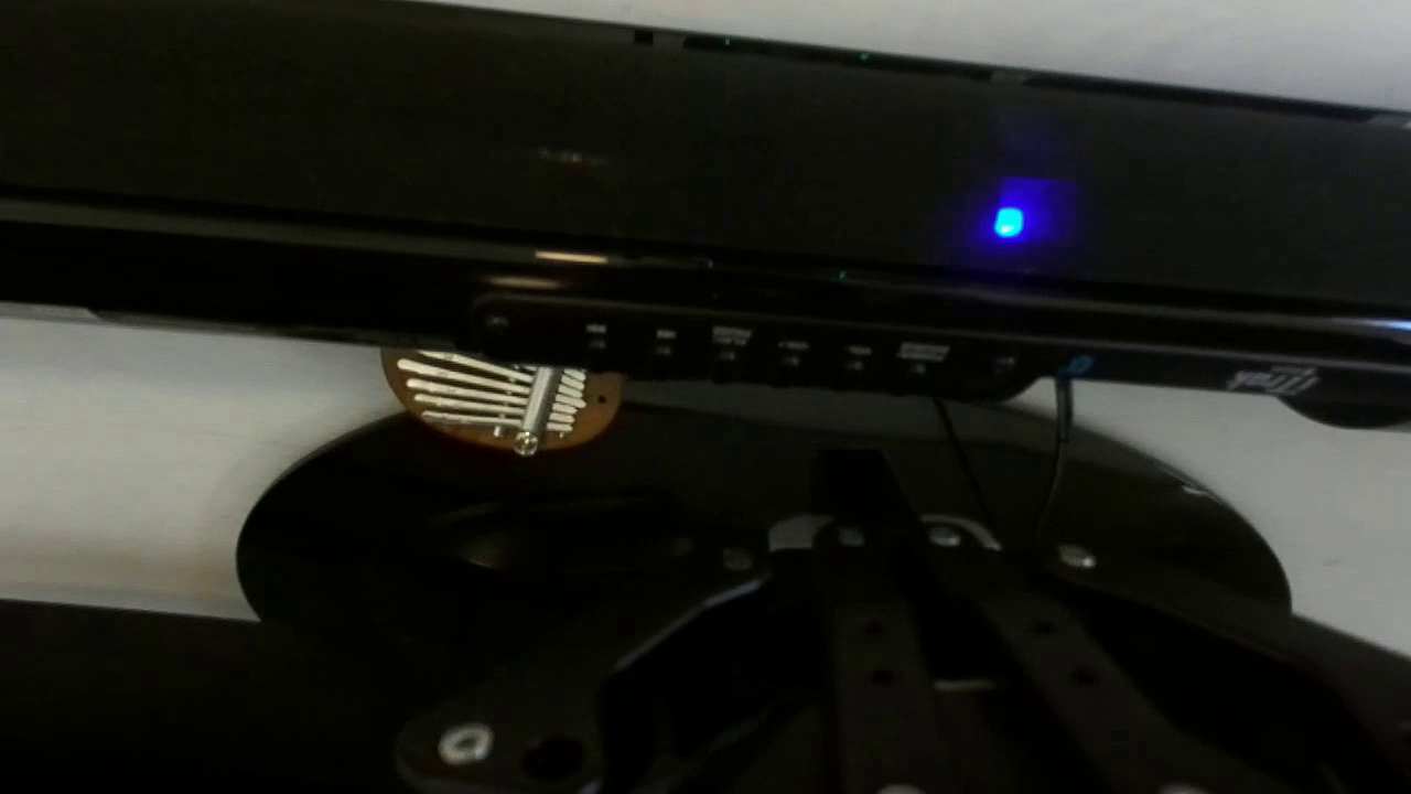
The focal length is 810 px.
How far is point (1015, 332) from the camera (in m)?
0.16
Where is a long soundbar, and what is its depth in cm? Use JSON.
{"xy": [331, 122], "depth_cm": 15.2}
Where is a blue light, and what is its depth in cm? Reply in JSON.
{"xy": [1008, 223], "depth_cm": 16.1}
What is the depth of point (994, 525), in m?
0.29
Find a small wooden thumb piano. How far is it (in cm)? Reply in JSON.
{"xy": [496, 399], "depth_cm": 22.8}
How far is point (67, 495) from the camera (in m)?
0.28
